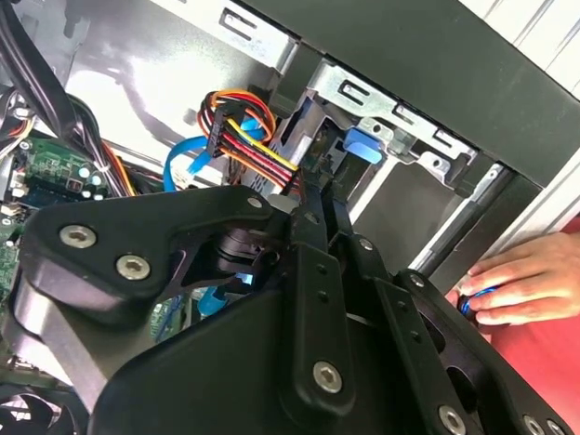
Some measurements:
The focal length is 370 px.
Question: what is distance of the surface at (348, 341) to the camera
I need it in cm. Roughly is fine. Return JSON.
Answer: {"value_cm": 8}

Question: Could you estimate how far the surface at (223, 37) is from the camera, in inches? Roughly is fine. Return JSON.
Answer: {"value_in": 5}

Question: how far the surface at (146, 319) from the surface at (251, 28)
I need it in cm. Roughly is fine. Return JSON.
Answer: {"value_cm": 10}

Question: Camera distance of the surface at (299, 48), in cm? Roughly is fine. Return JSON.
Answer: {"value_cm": 13}

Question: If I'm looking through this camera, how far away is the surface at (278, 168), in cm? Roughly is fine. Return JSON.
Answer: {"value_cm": 16}

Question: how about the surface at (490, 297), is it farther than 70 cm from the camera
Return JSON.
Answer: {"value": false}

